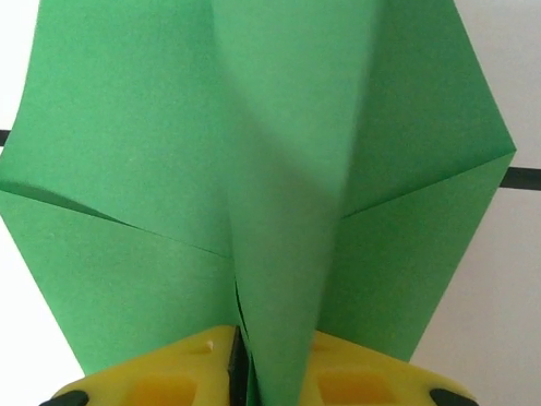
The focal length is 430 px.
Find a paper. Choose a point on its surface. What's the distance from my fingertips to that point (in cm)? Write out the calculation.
Where the fingertips would meet: at (256, 346), depth ≈ 9.3 cm
Paper: at (221, 117), depth ≈ 8.8 cm
Forward = object depth − fingertip depth = 8.8 − 9.3 = -0.5 cm
Right of the fingertips ≈ -0.7 cm
Down from the fingertips ≈ -4.9 cm
Distance = √(forward² + right² + down²) = √((-0.5)² + (-0.7)² + (-4.9)²) = 5.0 cm
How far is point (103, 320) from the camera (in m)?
0.10
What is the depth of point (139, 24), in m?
0.09
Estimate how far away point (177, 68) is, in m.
0.09
